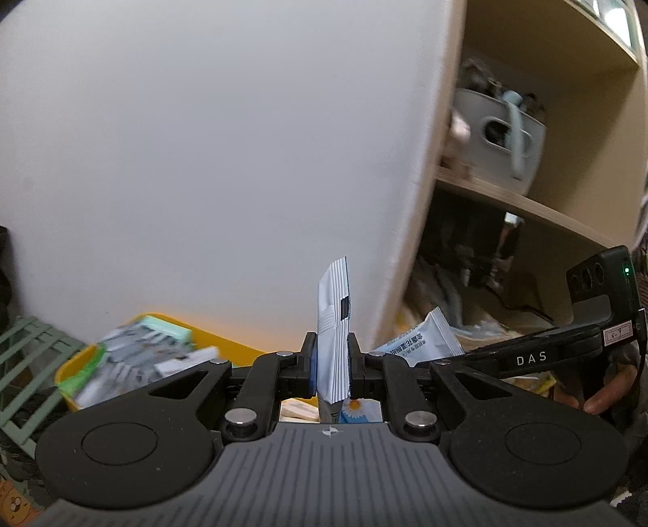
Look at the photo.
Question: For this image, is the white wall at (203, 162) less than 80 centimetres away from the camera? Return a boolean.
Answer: True

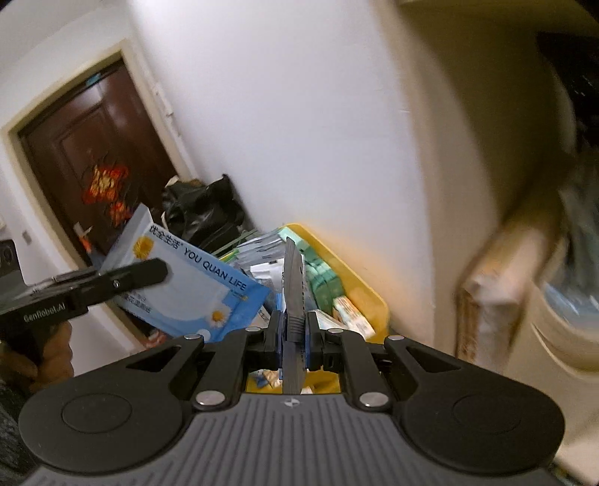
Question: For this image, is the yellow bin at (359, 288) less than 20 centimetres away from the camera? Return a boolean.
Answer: False

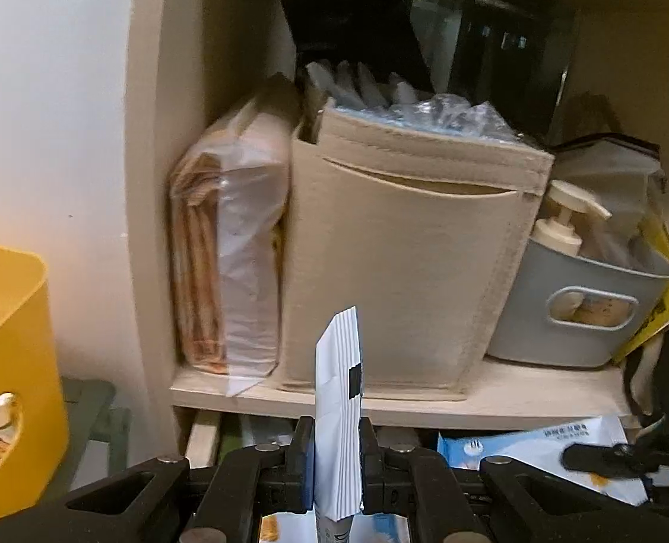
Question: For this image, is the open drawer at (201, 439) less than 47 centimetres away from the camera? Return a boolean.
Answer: True

